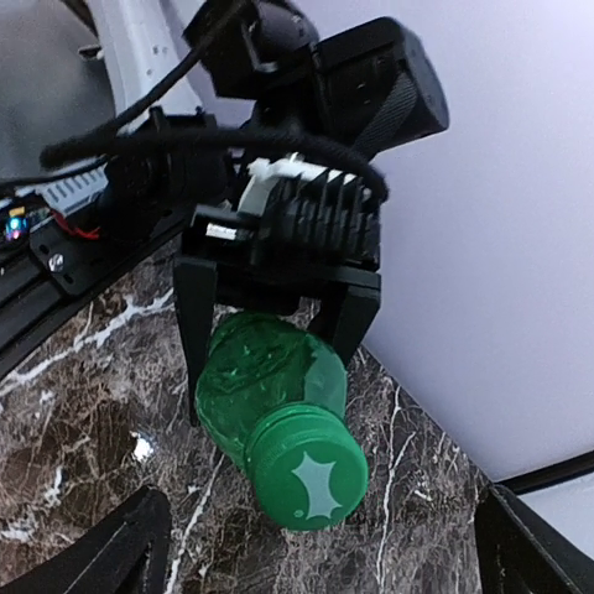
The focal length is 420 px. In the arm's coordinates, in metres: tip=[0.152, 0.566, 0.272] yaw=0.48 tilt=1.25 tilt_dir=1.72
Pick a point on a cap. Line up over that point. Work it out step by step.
Cap: at (308, 468)
Spot straight below the gripper: (325, 513)
Offset right in the picture ≈ -0.010 m
Offset up in the picture ≈ 0.010 m
Picture right, in the arm's axes = (cos(yaw), sin(yaw)) = (cos(0.48), sin(0.48)) = (0.887, 0.462)
Picture up, in the arm's axes = (-sin(yaw), cos(yaw)) = (-0.462, 0.887)
Move = offset right · picture right + offset up · picture up = -0.010 · (0.887, 0.462) + 0.010 · (-0.462, 0.887) = (-0.013, 0.004) m
Goal = tip + move = (0.152, 0.566) + (-0.013, 0.004) = (0.139, 0.570) m
Length of the move = √((-0.013)² + 0.004²) = 0.014 m
Lined up to begin with (within 0.02 m)? 0.014 < 0.02, so yes
